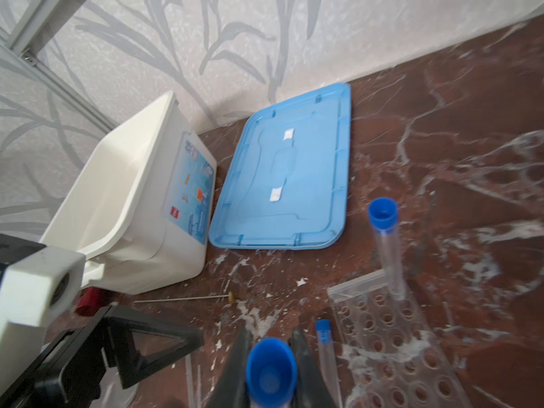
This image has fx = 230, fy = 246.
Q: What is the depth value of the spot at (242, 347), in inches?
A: Roughly 3.1 inches.
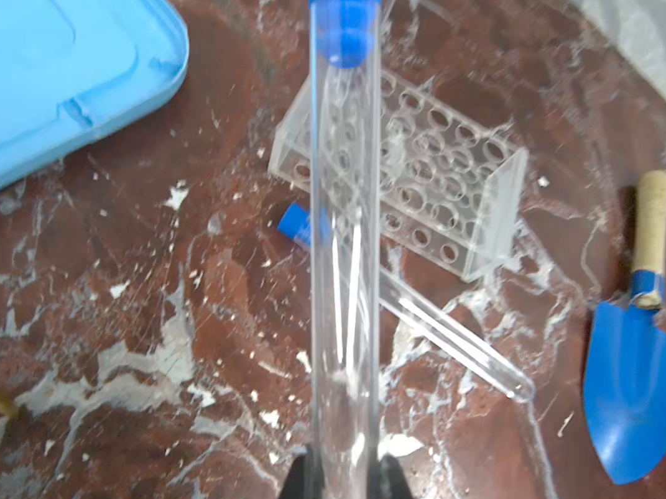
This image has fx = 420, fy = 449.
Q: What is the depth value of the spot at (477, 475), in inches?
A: Roughly 8.3 inches.
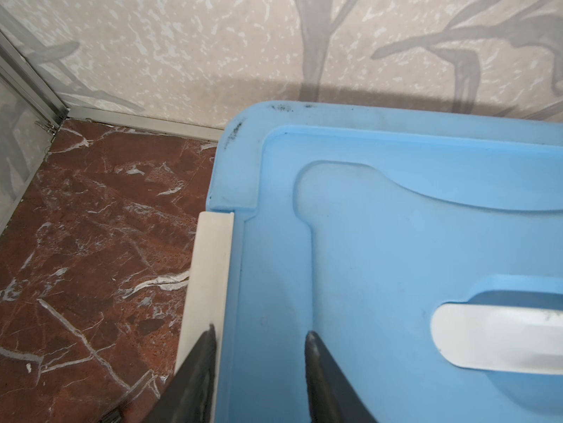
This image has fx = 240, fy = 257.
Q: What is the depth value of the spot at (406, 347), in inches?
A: Roughly 4.3 inches.
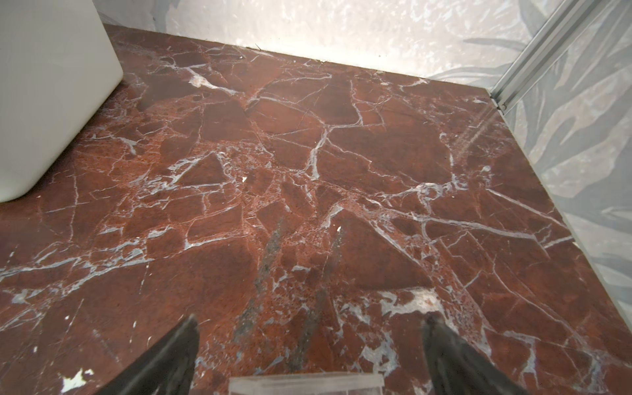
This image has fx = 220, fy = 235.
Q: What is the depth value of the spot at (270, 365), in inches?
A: Roughly 5.7 inches.
